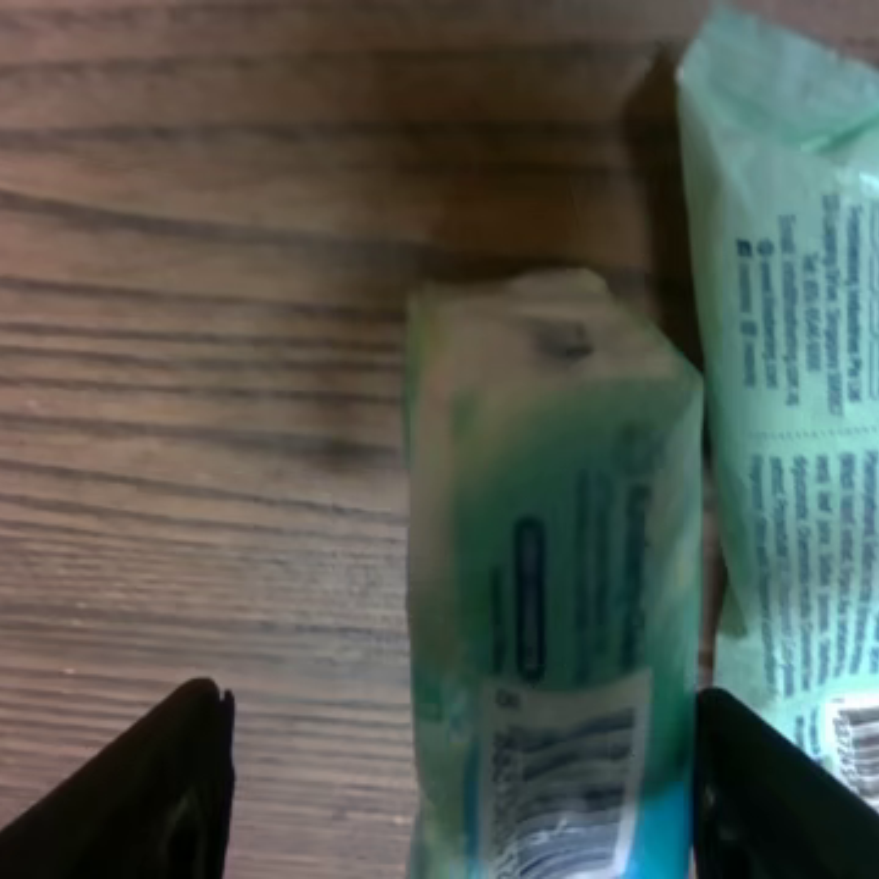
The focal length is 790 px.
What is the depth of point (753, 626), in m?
0.106
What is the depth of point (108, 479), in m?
0.124
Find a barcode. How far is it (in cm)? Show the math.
Position in the image: (567, 745)
Opposite edges: (484, 780), (638, 780)
Span in the image = 638 - 484 = 154 px
True span ~ 1.6 cm
Distance = focal length * true span / span in the image = 790 * 1.6 / 154 = 8.2 cm
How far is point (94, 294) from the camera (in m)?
0.112
